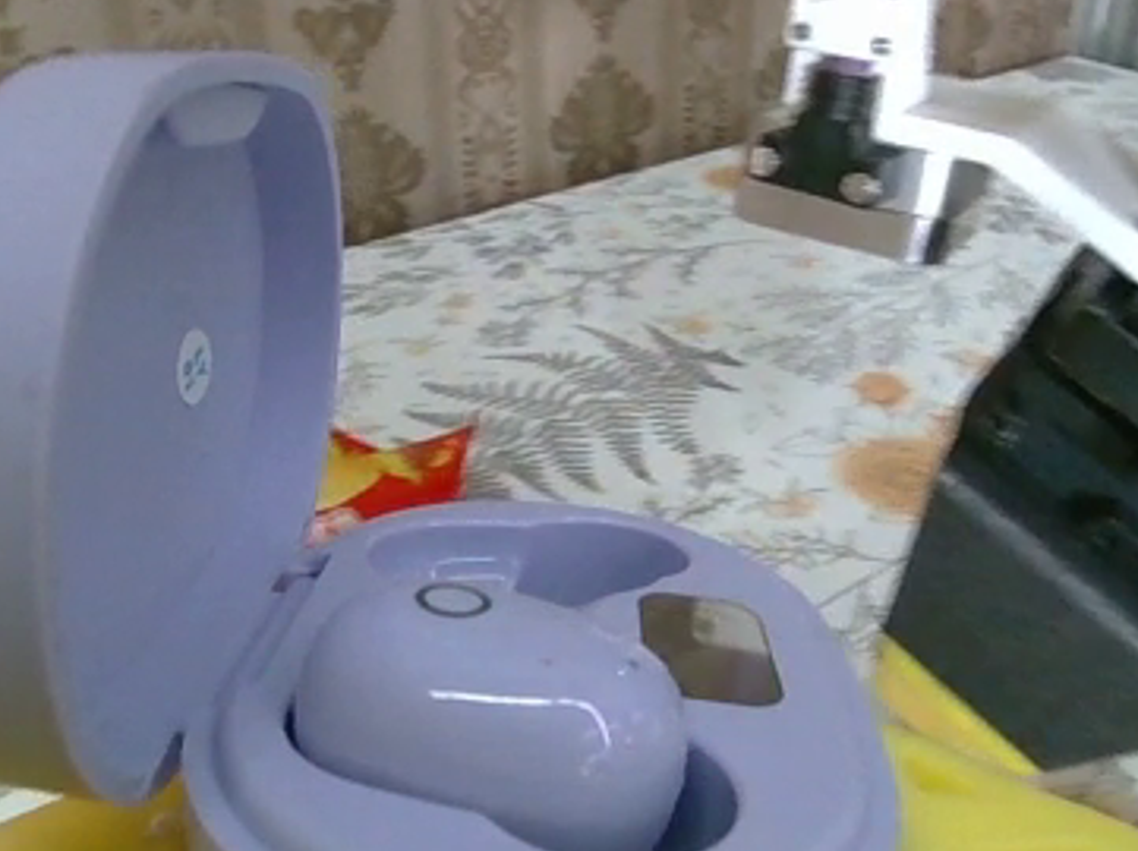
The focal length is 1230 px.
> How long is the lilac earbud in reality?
0.020 m
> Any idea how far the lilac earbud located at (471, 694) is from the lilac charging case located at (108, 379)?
0.028 m
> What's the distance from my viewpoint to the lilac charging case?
0.070 m
